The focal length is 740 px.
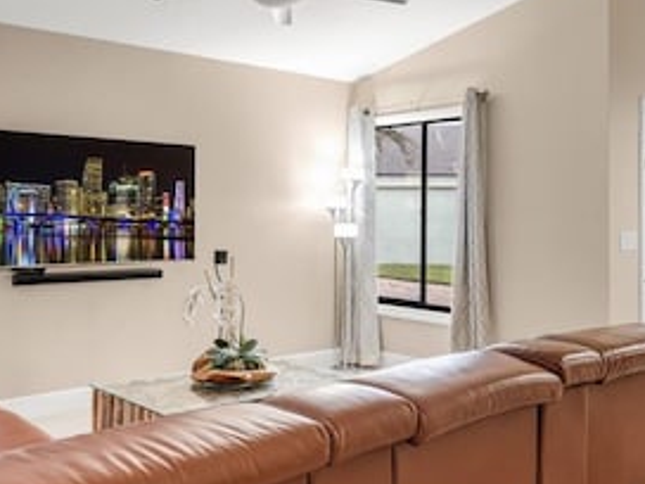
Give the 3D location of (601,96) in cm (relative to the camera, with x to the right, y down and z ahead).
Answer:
(188, -99, 495)

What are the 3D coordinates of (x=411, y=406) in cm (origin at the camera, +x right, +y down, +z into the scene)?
(26, 48, 218)

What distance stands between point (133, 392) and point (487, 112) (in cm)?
345

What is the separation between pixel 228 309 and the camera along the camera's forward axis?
226 inches

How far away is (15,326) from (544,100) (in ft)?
13.1

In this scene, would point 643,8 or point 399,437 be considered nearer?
point 399,437

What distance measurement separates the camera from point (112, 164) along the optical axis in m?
5.20

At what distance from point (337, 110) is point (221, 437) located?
5.20 metres

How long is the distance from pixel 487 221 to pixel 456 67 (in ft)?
4.23

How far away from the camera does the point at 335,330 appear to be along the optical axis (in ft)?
22.0

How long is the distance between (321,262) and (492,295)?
1.63 m

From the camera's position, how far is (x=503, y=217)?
561cm

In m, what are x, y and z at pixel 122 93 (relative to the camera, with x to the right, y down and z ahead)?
(-1.45, -1.08, 5.30)

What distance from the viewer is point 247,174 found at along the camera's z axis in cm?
605

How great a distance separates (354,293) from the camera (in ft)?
21.4

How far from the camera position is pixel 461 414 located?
231 cm

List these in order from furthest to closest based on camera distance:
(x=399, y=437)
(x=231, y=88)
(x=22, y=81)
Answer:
(x=231, y=88)
(x=22, y=81)
(x=399, y=437)

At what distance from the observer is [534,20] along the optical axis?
5352 mm

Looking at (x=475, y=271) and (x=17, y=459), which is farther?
(x=475, y=271)

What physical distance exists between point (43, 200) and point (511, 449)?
140 inches

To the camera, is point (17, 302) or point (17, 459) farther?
point (17, 302)

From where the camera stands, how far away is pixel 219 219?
586 centimetres

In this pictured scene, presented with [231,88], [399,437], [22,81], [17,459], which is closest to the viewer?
[17,459]
